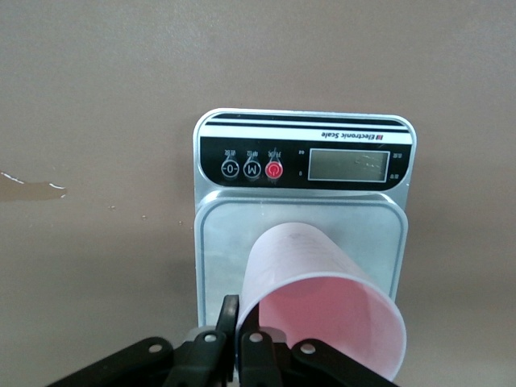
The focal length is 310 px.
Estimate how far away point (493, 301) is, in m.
0.277
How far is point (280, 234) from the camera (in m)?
0.201
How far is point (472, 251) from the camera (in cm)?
26.1
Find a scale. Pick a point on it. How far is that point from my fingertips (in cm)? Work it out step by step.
Where the fingertips would meet: pixel (240, 315), depth ≈ 16.4 cm
Scale: pixel (332, 172), depth ≈ 21.3 cm
Ahead = object depth - fingertip depth = 21.3 - 16.4 = 4.9 cm
Right of the fingertips ≈ 5.9 cm
Down from the fingertips ≈ -7.9 cm
Distance = √(ahead² + right² + down²) = √(4.9² + 5.9² + (-7.9)²) = 11.0 cm
